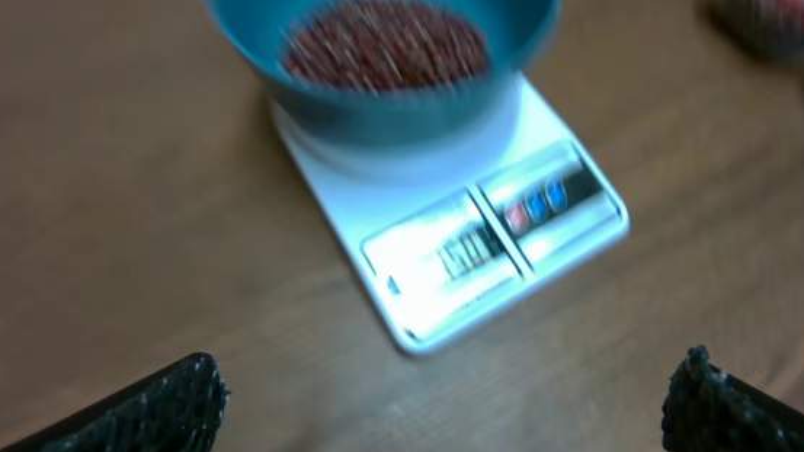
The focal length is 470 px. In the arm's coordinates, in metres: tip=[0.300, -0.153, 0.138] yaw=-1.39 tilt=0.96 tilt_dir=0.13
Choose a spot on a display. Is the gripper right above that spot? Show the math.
Display: pixel (460, 249)
Going straight down, the gripper lands at: (426, 435)
Gap right in the picture ≈ 0.013 m
Gap up in the picture ≈ 0.090 m
Picture right, in the arm's axes = (cos(yaw), sin(yaw)) = (cos(-1.39), sin(-1.39)) = (0.180, -0.984)
Picture up, in the arm's axes = (-sin(yaw), cos(yaw)) = (0.984, 0.180)
Move = gap right × picture right + gap up × picture up = 0.013 × (0.180, -0.984) + 0.090 × (0.984, 0.180) = (0.091, 0.003) m
Goal = tip + move = (0.300, -0.153) + (0.091, 0.003) = (0.391, -0.150) m
Distance to move = √(0.091² + 0.003²) = 0.091 m
Lined up (within 0.02 m)? 0.091 ≥ 0.02, so no
